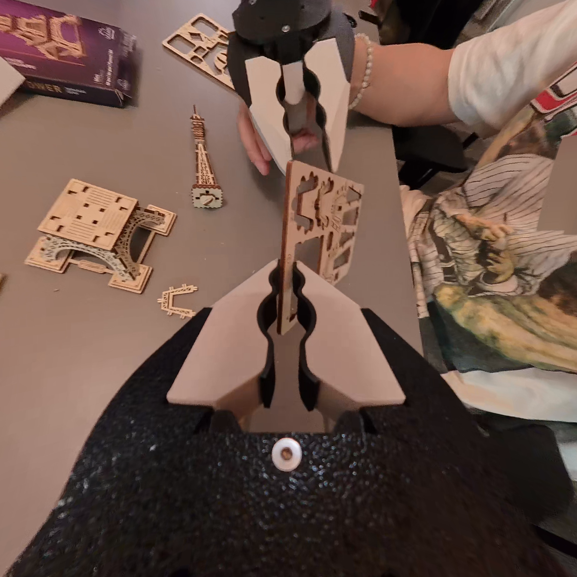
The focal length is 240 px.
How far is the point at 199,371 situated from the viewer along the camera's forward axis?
72mm

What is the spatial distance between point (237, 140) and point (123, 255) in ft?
0.62

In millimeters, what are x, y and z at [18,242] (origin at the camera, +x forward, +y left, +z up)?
(191, 213, 36)

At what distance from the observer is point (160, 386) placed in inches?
2.65

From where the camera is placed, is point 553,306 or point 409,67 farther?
point 409,67

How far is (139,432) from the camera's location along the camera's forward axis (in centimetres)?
5.7

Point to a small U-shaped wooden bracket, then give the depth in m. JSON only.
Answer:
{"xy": [165, 301], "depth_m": 0.209}

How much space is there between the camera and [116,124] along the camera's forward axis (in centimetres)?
24.4

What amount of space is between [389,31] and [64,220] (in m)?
1.13

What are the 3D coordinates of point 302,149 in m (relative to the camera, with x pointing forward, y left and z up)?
(0.254, -0.014, 0.146)

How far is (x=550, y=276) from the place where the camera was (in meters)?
0.24

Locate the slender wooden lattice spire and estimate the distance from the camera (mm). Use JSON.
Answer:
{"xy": [204, 168], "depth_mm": 238}

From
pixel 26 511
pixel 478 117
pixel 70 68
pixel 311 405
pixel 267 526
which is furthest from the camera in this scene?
pixel 478 117

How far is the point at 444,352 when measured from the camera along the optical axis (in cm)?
32.5

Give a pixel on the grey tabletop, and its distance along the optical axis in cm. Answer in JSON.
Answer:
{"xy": [93, 343], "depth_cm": 18.7}

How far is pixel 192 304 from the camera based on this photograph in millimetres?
217

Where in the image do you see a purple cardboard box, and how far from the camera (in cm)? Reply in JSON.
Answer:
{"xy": [62, 56], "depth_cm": 22.8}

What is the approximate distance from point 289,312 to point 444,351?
284 millimetres

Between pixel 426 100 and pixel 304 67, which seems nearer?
pixel 304 67

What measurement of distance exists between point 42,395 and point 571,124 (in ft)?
1.72

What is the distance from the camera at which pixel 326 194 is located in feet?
0.50
